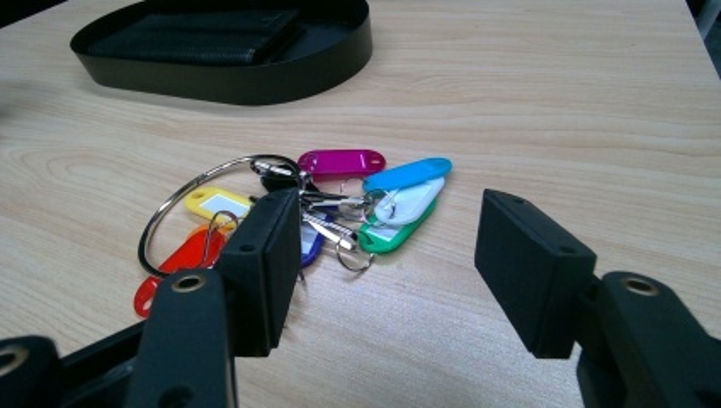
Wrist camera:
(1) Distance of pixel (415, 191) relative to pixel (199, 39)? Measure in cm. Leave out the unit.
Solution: 25.9
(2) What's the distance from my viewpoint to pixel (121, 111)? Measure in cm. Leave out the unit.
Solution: 29.1
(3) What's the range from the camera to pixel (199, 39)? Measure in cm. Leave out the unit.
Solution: 32.2
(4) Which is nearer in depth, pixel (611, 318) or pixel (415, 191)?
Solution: pixel (611, 318)
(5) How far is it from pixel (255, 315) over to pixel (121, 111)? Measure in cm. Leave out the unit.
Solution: 29.2
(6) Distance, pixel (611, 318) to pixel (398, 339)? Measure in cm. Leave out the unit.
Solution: 8.6
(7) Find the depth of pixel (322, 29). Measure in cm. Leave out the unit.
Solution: 34.9
